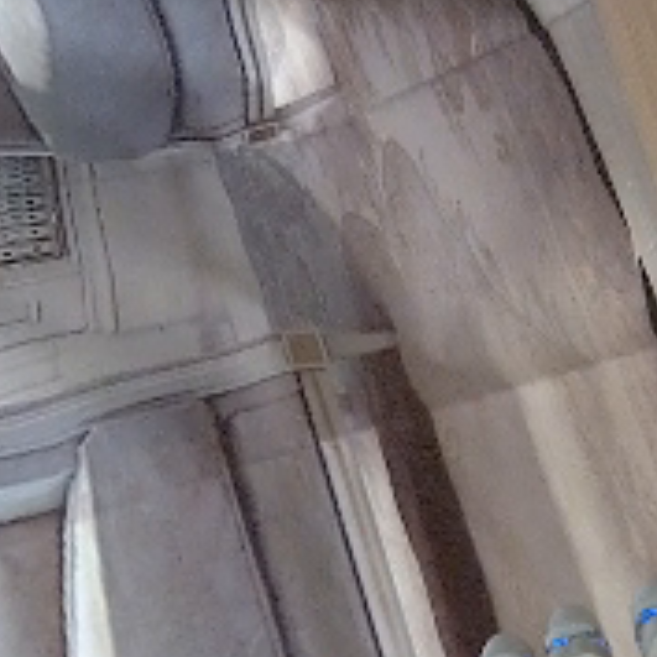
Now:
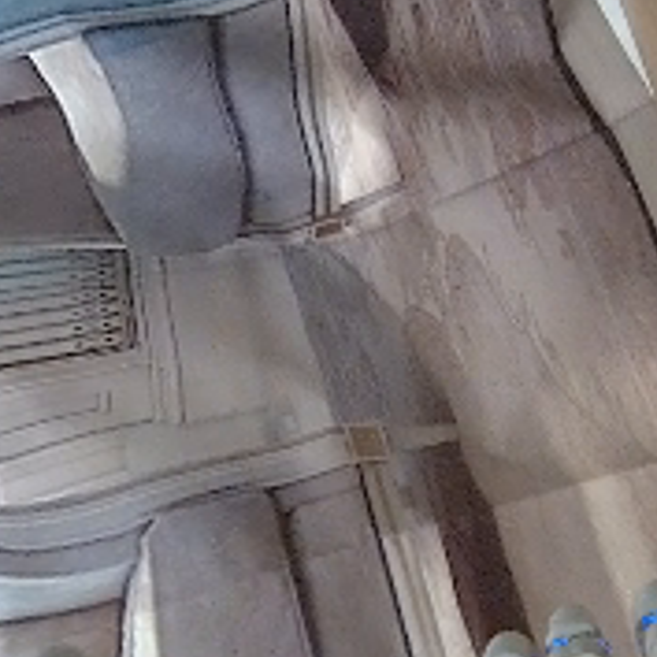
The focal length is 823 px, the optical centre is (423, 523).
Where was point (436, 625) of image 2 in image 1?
[375, 527]
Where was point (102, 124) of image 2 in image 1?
[21, 23]
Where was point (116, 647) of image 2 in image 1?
[58, 556]
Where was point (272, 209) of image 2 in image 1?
[204, 113]
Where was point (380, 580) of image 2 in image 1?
[320, 485]
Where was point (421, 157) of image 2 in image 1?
[355, 58]
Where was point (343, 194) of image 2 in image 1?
[277, 98]
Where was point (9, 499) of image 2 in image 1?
out of view
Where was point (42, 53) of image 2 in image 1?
out of view
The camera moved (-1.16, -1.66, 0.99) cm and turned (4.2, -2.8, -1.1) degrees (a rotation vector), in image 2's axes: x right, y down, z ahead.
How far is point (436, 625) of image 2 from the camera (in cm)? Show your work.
In image 1: (375, 527)
Lens distortion: small, but non-square pixels can throw off triangulation
Depth ≈ 45.7 cm
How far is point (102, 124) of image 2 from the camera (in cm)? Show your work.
In image 1: (21, 23)
Lens distortion: small, but non-square pixels can throw off triangulation
Depth ≈ 62.6 cm
